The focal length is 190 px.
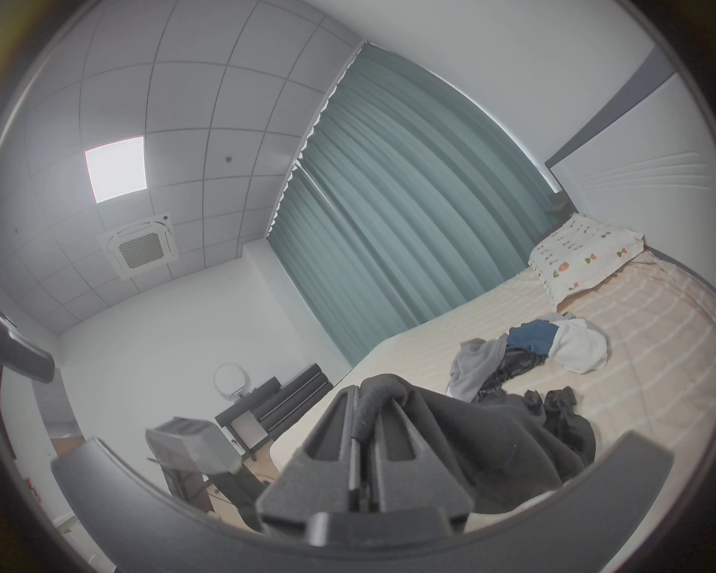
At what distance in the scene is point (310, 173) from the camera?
2.21 metres

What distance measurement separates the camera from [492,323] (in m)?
0.81

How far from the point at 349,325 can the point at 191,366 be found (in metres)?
2.47

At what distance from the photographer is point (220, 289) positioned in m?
2.88

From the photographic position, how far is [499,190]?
1166 mm

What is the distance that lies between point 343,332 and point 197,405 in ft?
8.07

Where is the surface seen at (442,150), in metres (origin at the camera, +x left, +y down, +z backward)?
(-0.698, -1.113, -1.292)

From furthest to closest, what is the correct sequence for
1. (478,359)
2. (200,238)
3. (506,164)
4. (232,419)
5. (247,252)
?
(247,252), (200,238), (232,419), (506,164), (478,359)

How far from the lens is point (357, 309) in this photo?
2.58 meters

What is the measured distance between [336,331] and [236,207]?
2376 millimetres

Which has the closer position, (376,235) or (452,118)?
(452,118)

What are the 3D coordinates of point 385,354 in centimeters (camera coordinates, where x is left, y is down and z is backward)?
(-23.3, 56.2, -153.8)

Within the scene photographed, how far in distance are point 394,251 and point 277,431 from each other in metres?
2.73

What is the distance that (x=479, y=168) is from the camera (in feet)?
3.91

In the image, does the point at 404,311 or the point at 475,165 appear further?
the point at 404,311

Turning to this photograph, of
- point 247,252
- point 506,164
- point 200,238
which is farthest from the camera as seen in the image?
point 247,252

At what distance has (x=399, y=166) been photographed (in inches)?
61.34

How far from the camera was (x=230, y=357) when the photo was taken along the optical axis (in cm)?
251.4

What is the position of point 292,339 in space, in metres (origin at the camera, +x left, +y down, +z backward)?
(1.059, 0.862, -3.034)

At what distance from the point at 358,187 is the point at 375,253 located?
2.389ft

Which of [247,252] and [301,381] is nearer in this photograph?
[301,381]

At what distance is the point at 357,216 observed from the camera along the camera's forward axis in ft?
6.69

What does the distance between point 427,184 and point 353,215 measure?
2.877 feet
